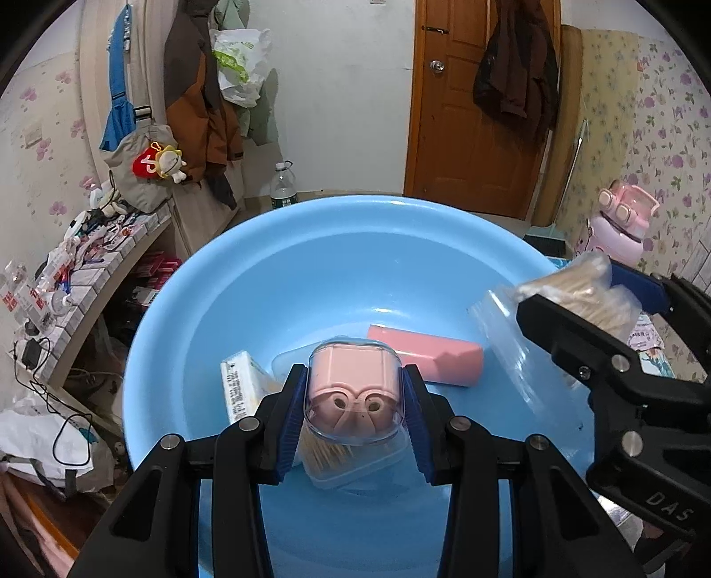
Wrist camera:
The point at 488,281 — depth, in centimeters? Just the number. 19.1
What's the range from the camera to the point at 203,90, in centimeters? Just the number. 60.2
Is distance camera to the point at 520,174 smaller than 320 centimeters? Yes
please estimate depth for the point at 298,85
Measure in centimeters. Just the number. 110.4
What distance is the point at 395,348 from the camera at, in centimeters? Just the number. 18.5
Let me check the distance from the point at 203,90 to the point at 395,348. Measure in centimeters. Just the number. 100.5
